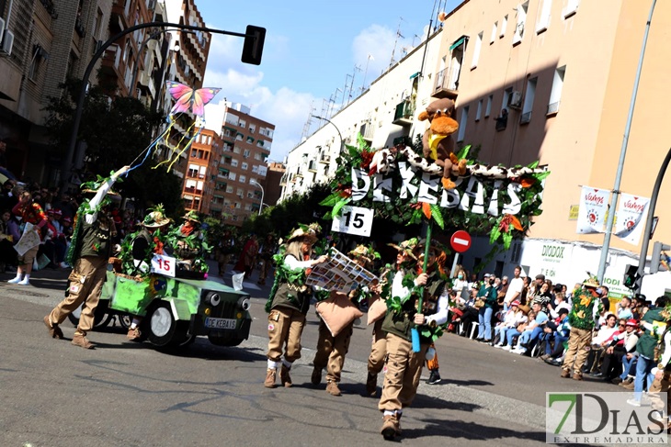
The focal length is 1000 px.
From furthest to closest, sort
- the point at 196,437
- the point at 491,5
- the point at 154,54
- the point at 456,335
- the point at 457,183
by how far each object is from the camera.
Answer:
1. the point at 154,54
2. the point at 491,5
3. the point at 456,335
4. the point at 457,183
5. the point at 196,437

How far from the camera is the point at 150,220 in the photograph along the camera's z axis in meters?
13.3

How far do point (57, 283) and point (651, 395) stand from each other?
12.1m

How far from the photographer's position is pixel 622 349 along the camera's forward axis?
20.5 meters

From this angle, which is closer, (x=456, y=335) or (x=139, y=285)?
(x=139, y=285)

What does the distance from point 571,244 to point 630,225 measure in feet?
19.3

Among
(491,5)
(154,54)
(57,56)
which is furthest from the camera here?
(154,54)

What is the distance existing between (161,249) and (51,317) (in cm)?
183

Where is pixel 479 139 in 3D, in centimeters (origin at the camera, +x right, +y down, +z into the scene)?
(623, -362, 4325)

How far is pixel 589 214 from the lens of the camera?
2559 centimetres

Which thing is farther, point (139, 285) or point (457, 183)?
point (139, 285)

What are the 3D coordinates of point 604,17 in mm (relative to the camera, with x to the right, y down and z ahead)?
(8509, -6516, 31594)

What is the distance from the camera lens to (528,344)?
23.9 meters

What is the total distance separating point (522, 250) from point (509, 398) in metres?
21.6

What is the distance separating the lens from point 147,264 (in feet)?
42.4

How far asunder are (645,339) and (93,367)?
8575 millimetres

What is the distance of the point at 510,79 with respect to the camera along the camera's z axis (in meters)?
40.1

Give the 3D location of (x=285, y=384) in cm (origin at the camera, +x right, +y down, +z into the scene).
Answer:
(-56, 181, 1124)

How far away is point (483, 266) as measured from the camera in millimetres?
9781

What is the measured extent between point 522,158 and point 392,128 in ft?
94.9

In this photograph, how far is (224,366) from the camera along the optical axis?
1210 cm

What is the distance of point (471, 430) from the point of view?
1032 cm

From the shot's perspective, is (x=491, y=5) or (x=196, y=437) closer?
(x=196, y=437)
